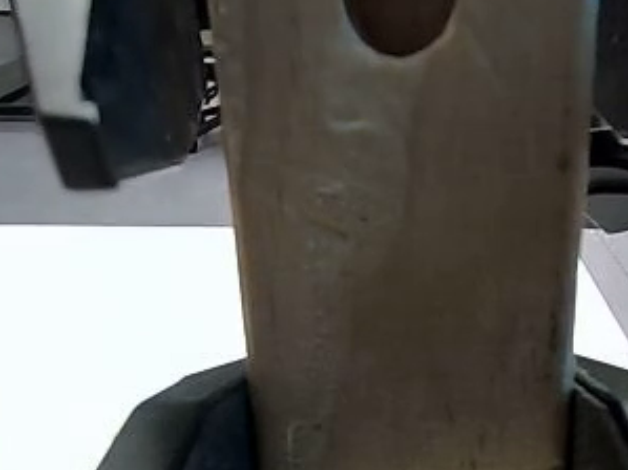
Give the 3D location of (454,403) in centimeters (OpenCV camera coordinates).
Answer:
(1.7, 2.0, 7.4)

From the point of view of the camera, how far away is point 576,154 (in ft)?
0.220

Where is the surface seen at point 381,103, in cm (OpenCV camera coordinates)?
(0.7, -1.3, 6.7)

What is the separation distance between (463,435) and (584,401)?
15 mm

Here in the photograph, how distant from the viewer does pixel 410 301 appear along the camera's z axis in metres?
0.071

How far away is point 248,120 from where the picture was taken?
71 millimetres

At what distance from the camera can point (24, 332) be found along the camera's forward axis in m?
0.531

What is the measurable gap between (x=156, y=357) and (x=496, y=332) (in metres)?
0.453

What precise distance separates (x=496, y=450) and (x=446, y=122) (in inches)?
1.56

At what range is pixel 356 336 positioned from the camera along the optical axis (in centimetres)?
7.4

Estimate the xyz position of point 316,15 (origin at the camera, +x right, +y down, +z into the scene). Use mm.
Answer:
(1, -22, 69)

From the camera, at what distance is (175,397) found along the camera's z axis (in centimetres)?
7.7

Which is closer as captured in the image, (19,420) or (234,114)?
(234,114)

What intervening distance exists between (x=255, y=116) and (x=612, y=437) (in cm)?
5.2

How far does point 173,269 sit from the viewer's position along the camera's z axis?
61.2 cm

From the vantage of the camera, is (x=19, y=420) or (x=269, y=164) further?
(x=19, y=420)

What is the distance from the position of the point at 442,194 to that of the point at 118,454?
0.045 meters

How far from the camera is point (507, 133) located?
0.217 feet

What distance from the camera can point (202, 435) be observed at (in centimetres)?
7.0

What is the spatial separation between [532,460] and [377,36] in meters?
0.052

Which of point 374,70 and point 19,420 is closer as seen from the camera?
point 374,70
